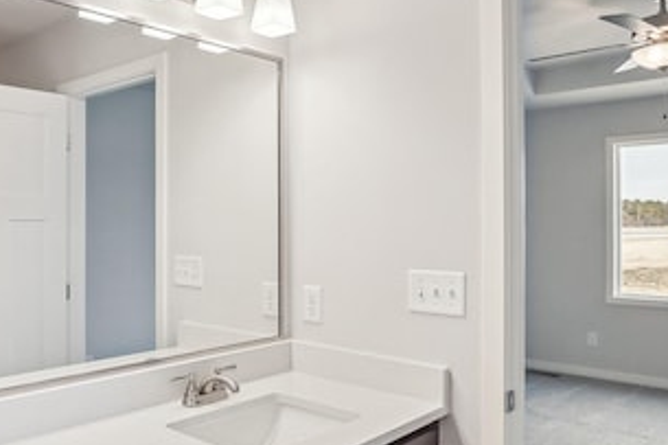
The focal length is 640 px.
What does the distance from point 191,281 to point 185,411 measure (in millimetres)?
428

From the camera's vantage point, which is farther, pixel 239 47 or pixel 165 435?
pixel 239 47

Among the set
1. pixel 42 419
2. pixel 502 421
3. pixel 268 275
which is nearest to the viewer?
pixel 42 419

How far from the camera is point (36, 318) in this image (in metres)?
1.49

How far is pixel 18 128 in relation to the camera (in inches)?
58.0

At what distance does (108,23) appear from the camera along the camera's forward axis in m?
1.64

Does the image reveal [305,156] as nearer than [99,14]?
No

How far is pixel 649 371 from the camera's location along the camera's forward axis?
5911 millimetres

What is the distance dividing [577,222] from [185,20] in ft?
16.5

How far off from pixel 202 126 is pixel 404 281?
2.58ft

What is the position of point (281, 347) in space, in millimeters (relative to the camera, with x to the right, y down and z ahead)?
(-191, 422, 2156)

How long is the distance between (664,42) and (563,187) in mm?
2579

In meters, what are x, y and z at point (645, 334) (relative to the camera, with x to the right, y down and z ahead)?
(2.48, 0.93, 5.94)

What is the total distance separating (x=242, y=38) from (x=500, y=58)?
2.56 feet

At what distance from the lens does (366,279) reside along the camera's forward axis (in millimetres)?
2045

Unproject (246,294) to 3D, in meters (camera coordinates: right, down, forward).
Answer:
(-0.30, 0.24, 2.10)

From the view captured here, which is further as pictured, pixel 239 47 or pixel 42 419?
pixel 239 47

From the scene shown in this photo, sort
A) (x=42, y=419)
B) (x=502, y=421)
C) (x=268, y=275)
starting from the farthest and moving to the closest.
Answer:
(x=268, y=275) > (x=502, y=421) > (x=42, y=419)

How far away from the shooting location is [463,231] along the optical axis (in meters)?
1.88

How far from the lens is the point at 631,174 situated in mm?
6027

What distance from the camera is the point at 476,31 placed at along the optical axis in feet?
6.10

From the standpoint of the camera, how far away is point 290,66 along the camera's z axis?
2210mm

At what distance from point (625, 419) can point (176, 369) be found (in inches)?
159
